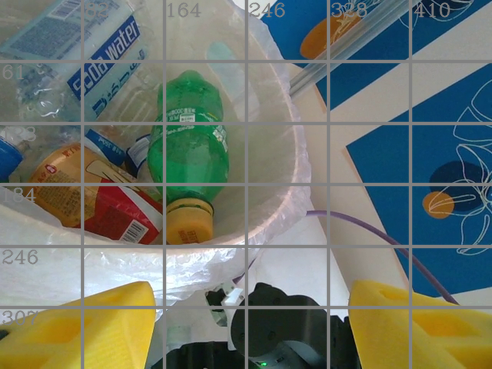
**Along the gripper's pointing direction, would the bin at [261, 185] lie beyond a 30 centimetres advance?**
No.

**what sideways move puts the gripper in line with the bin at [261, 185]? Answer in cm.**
0.9 centimetres to the right.

